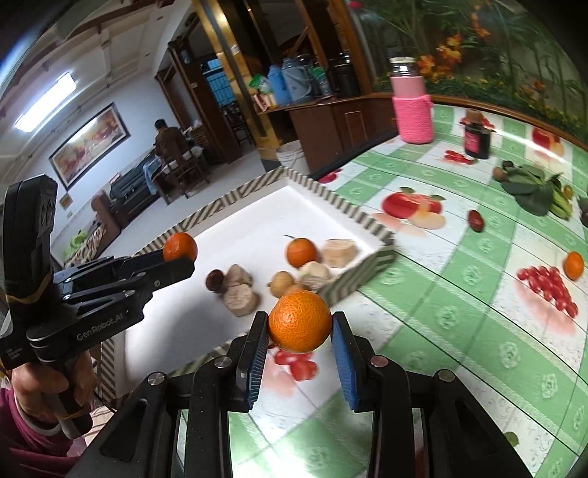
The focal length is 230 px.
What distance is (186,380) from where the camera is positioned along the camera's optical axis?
0.233 ft

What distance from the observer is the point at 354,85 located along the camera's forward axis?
3.424 feet

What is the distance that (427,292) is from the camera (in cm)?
17.5

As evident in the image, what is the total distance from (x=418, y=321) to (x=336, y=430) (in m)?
0.10

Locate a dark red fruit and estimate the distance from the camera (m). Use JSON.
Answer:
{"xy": [214, 279], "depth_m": 0.230}

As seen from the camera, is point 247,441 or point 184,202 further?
point 184,202

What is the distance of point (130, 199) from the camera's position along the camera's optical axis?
334.3 centimetres

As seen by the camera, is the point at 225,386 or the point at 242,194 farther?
the point at 242,194

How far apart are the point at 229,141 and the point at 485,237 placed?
152.15 inches

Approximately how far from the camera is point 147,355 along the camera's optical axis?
20.6cm

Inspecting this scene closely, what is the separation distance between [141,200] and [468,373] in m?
4.71

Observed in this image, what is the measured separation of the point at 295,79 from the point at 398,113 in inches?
48.11

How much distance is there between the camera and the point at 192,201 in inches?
108.36

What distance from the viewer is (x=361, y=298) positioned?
0.636 feet

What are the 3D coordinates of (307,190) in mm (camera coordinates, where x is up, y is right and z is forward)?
(97, 16, 298)

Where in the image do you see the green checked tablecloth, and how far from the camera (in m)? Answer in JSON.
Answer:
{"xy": [478, 353], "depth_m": 0.121}

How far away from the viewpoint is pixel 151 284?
5.36 inches

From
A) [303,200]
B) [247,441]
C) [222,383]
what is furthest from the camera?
[303,200]

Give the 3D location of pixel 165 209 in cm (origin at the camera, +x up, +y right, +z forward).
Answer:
(80.0, -200.2, 300.2)
